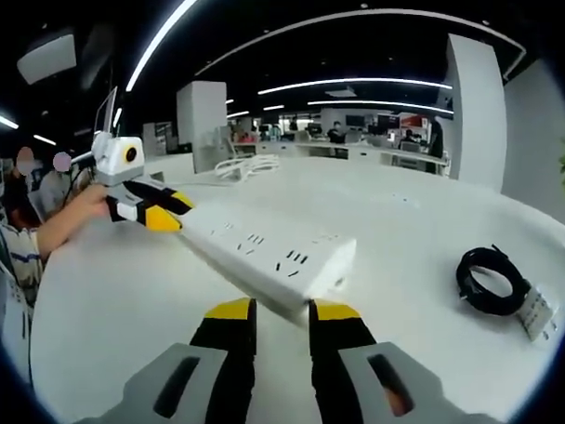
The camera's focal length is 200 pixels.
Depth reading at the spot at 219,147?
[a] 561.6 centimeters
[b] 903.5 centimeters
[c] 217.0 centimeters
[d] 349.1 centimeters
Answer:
d
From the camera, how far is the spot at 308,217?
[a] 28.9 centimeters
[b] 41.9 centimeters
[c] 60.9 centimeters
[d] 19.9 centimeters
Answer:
a
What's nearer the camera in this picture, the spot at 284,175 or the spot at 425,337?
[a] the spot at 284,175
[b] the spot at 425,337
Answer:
b
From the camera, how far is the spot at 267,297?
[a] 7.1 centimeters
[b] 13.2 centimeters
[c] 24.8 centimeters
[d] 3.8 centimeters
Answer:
b
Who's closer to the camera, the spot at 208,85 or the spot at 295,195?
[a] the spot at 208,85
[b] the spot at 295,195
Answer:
b
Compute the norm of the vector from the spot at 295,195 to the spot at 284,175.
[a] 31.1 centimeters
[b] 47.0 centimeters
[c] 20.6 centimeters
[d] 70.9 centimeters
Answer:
c
